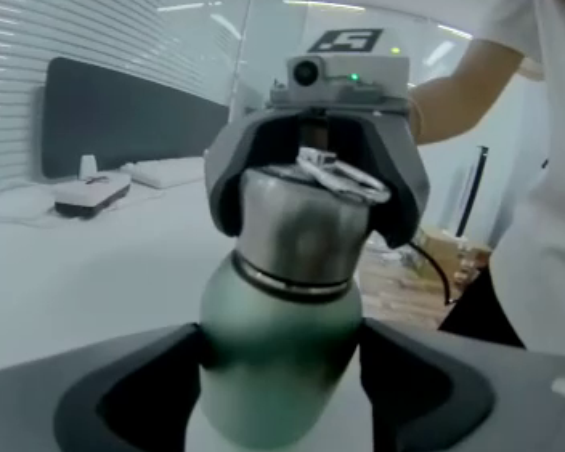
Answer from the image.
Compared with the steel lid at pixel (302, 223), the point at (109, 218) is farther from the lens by 228 millimetres.
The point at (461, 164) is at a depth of 1966 millimetres.
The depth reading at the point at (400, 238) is 80 millimetres.
